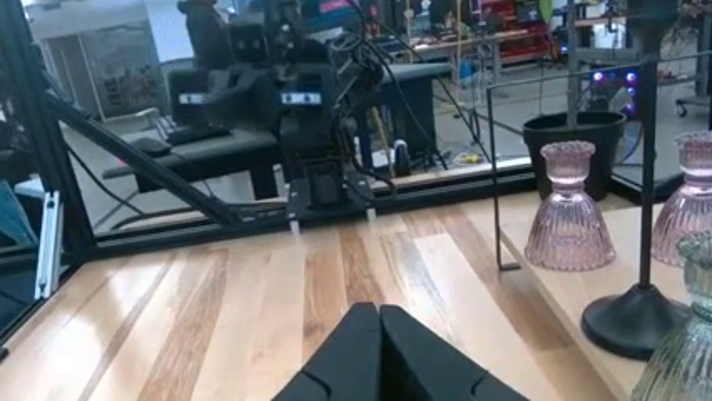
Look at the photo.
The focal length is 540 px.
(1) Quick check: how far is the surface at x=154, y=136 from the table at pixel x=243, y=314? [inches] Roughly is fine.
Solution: 37 in
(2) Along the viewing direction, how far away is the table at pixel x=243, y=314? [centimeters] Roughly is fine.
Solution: 54 cm
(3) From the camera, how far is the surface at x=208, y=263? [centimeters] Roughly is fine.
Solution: 69 cm
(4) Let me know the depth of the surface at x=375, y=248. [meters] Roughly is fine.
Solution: 0.66 m
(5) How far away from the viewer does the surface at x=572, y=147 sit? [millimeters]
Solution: 436 mm
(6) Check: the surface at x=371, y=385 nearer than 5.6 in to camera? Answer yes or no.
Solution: yes
